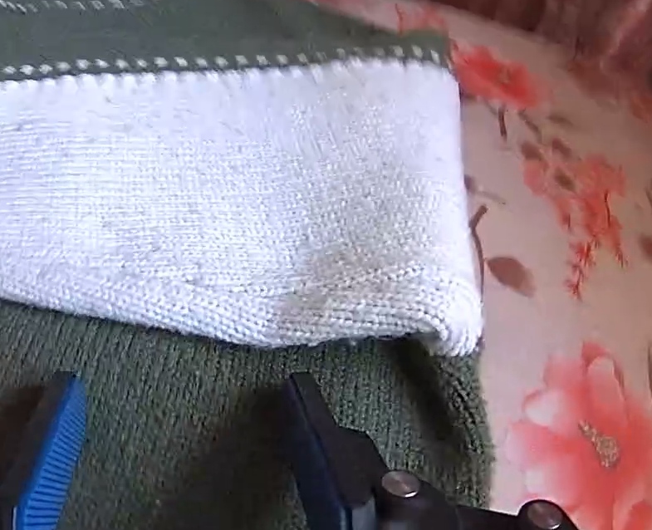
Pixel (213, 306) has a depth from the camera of 12.7 cm.
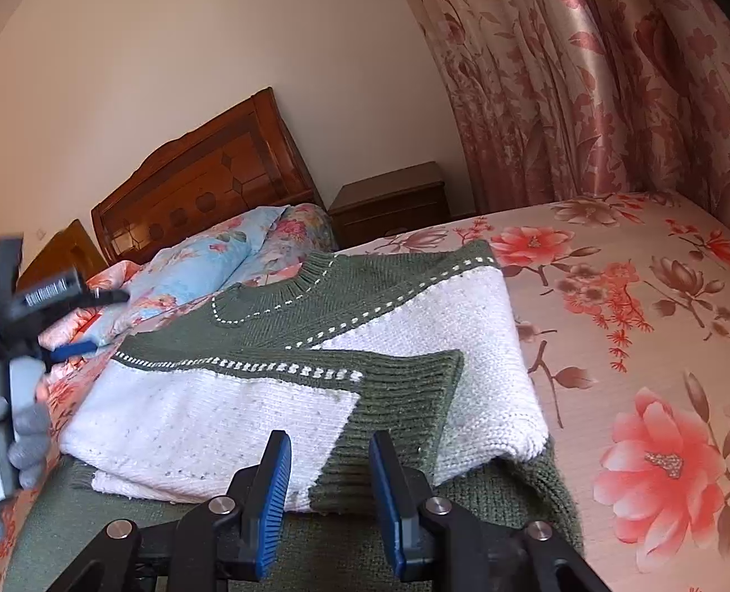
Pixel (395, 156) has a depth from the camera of 151.5 cm.
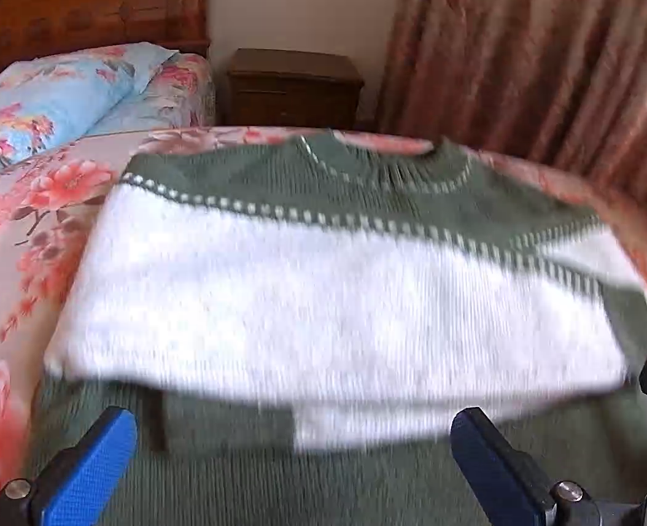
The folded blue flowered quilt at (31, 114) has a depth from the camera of 53.9 cm.
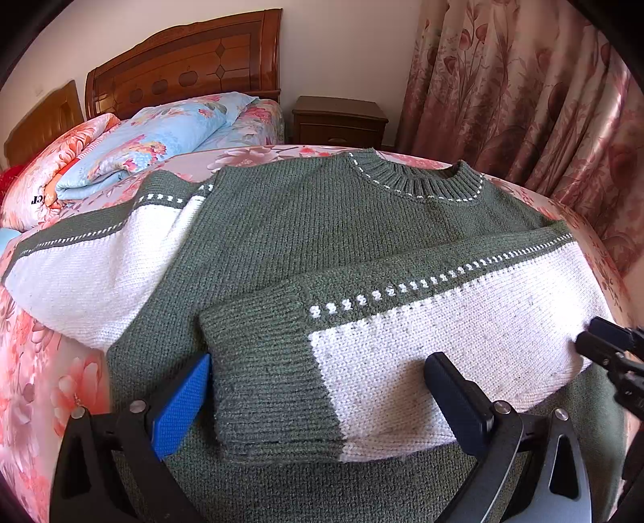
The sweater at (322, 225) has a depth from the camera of 17.4 cm.
